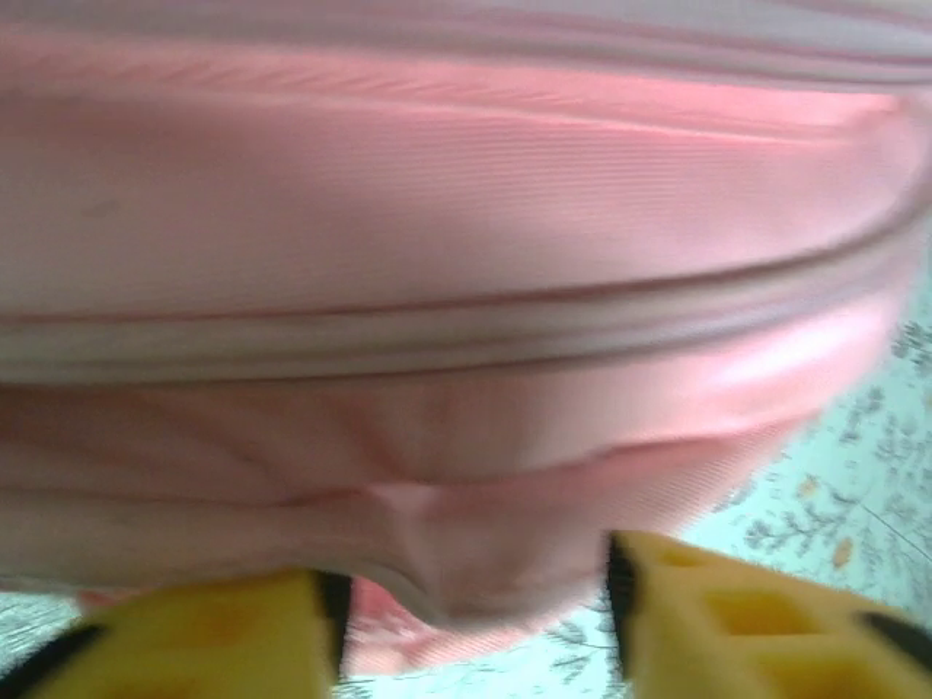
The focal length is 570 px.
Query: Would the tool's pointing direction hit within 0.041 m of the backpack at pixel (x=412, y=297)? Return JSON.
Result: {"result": true}
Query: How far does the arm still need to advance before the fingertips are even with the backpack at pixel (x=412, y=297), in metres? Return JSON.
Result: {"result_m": 0.091}
